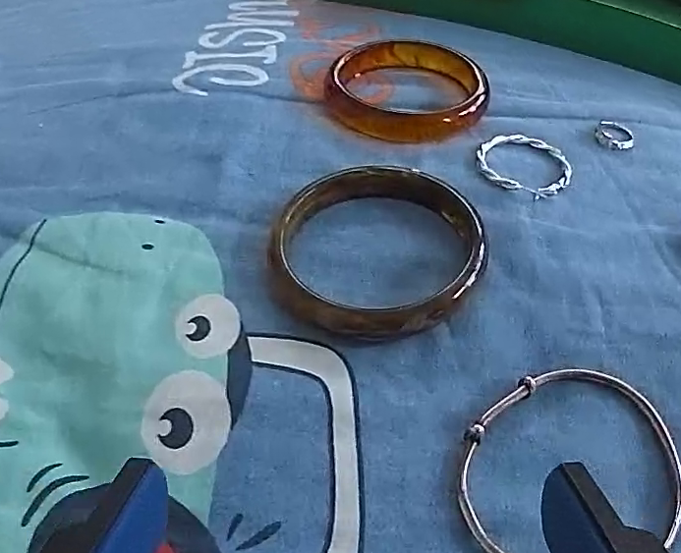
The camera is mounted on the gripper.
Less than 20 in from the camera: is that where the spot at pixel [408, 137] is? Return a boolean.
True
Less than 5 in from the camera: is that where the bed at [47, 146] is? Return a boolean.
False
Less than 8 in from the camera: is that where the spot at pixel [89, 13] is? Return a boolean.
False
